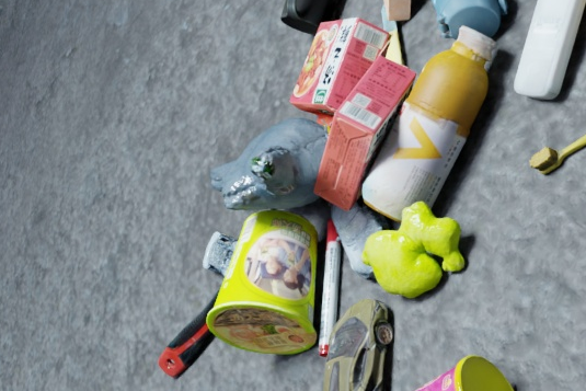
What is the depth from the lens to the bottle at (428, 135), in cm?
93.6
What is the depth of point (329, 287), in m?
1.012
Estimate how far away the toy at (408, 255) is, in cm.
90.4
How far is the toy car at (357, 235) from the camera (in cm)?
100.2
